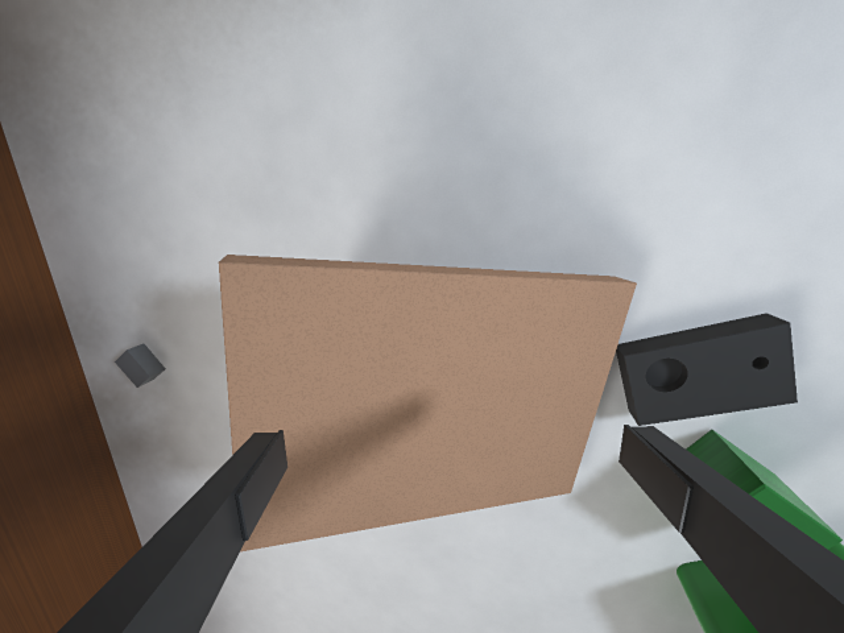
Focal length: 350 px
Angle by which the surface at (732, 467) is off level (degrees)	90
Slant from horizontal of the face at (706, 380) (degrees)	0
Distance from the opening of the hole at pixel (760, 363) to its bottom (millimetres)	7
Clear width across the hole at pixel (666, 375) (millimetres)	23
